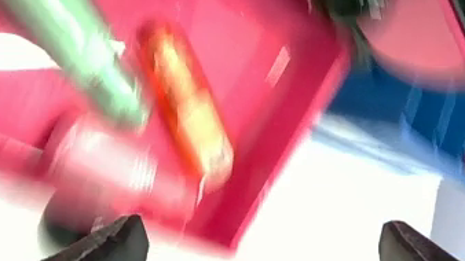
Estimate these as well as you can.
Determine whether the orange-ended highlighter is narrower than 2.3 inches. Write 1 for yes and 0 for no.
=> 1
How far away from the viewer does the orange-ended highlighter sit? Round it.
=> 9 inches.
